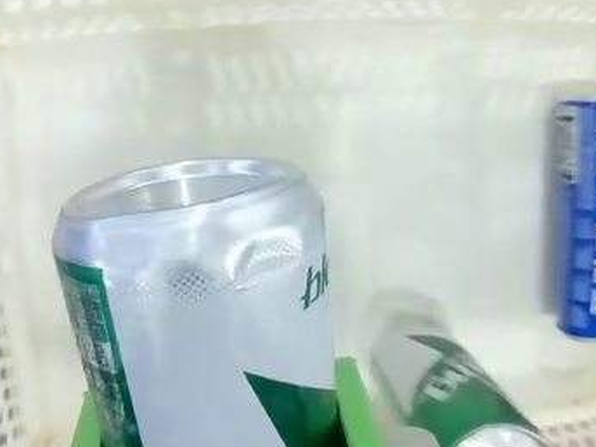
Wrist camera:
What's the camera depth reading for the green can at [207, 387]? Reply in plain English.
Seen from the camera, the green can at [207, 387] lies at a depth of 109 mm.
Camera-to-point [414, 383] range? Reply in plain English.
The depth of point [414, 383] is 289 mm.
As seen in the photo, which lies farther from the camera: point [71, 19] or point [425, 182]? Reply in plain English.
Of point [71, 19] and point [425, 182], the more remote from the camera is point [425, 182].
What is the range offset of point [593, 414] behind point [174, 14]? Reply in plain English.
The extra depth of point [593, 414] over point [174, 14] is 76 mm.
Based on this photo, what's the distance between point [414, 383] and the green can at [207, 387]? Reply in plain English.
The vector from point [414, 383] to the green can at [207, 387] has a length of 200 mm.
